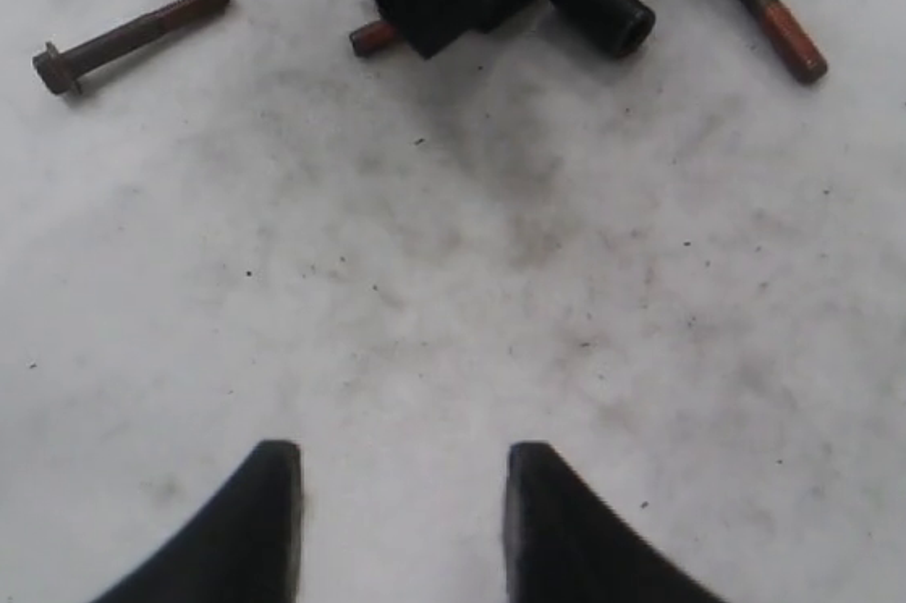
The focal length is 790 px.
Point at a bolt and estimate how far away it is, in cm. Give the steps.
Pixel: (59, 68)
Endpoints: (41, 76), (222, 11)
Apparent size = √((222 - 41)² + (76 - 11)²) = 192 px
Actual size ≈ 7.0 cm
Distance from the camera = focal length · actual size / apparent size = 790 · 7.0 / 192 = 28.8 cm
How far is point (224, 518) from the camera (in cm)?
9.0
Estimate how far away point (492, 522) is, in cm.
22.0
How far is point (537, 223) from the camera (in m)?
0.251
